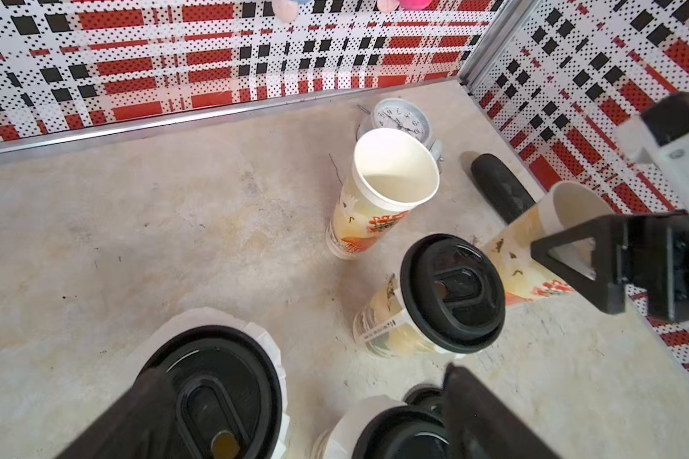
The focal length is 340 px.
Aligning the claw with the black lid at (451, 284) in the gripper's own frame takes 4.5 in right and 3.5 in down.
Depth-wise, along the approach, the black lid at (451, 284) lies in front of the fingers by 5.6 in.
